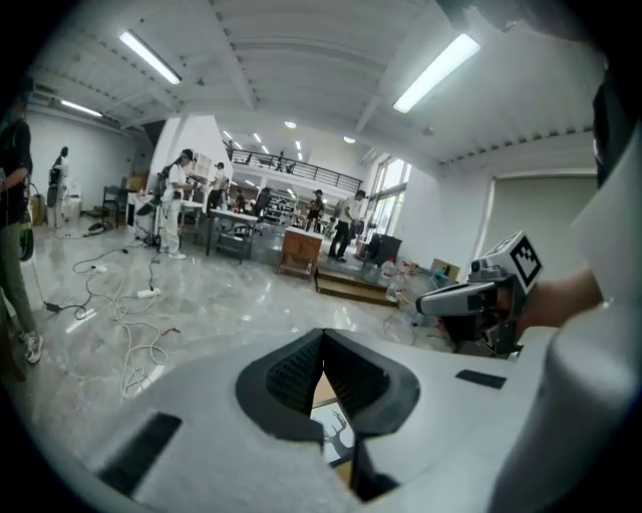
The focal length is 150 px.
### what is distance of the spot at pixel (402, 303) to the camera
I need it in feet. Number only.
7.4

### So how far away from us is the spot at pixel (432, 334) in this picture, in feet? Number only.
5.7

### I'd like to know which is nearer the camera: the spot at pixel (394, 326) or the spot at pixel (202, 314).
spot at pixel (202, 314)

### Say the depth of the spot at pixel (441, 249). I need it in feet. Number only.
7.4

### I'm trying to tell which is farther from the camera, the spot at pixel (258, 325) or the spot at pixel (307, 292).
spot at pixel (307, 292)

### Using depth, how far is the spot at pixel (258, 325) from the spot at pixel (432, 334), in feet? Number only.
7.6

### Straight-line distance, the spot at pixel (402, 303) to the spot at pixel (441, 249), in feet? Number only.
3.9

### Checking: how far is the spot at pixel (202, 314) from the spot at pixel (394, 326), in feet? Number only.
7.3

